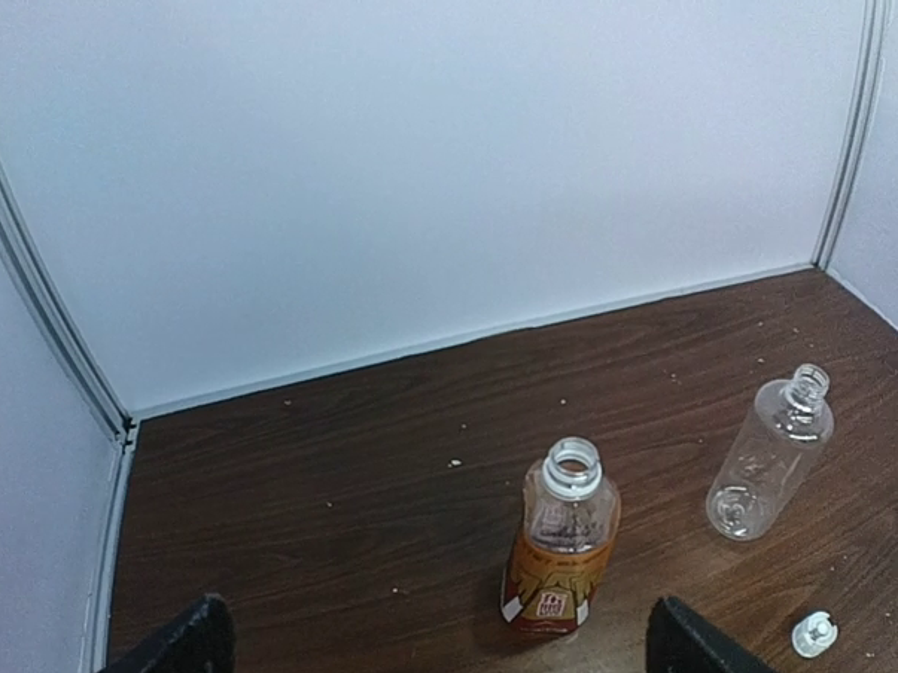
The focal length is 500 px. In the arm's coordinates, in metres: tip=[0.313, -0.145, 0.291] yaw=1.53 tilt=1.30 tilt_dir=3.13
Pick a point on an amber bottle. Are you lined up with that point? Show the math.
Amber bottle: at (560, 536)
Going straight down, the gripper lands: below the image
Offset right in the image ≈ 0.054 m
Offset up in the image ≈ 0.101 m
Image right, in the arm's axes = (cos(yaw), sin(yaw)) = (cos(1.53), sin(1.53)) = (0.041, 0.999)
Image up, in the arm's axes = (-sin(yaw), cos(yaw)) = (-0.999, 0.041)
Move = offset right × image right + offset up × image up = 0.054 × (0.041, 0.999) + 0.101 × (-0.999, 0.041) = (-0.099, 0.058) m
Goal = tip + move = (0.313, -0.145) + (-0.099, 0.058) = (0.214, -0.087) m
Distance to move = √((-0.099)² + 0.058²) = 0.115 m
Lined up (within 0.02 m)? 0.115 ≥ 0.02, so no
